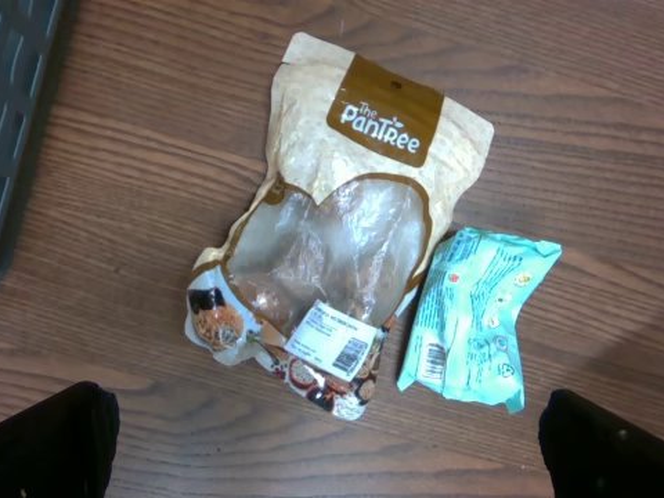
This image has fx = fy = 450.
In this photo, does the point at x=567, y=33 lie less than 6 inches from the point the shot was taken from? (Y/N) N
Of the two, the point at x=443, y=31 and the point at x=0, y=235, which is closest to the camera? point at x=0, y=235
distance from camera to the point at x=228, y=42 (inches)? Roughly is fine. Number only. 12
